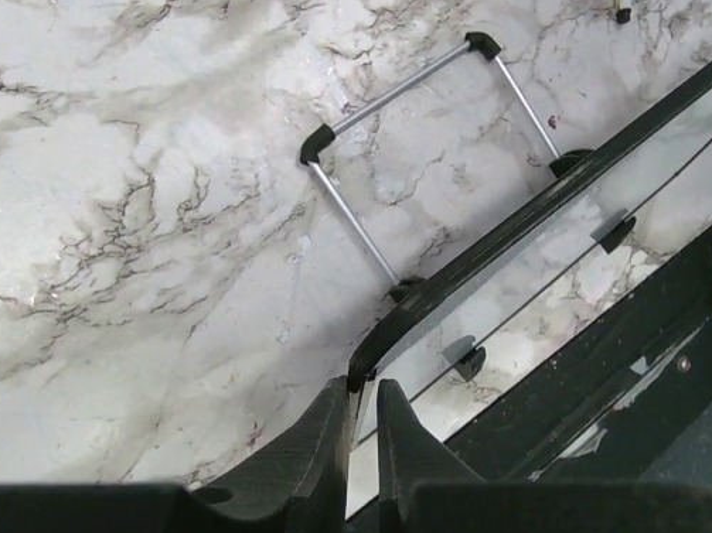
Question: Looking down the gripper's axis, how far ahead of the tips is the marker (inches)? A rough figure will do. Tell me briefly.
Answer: Close to 14 inches.

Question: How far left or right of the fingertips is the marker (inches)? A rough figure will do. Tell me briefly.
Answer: I'd say 7 inches right.

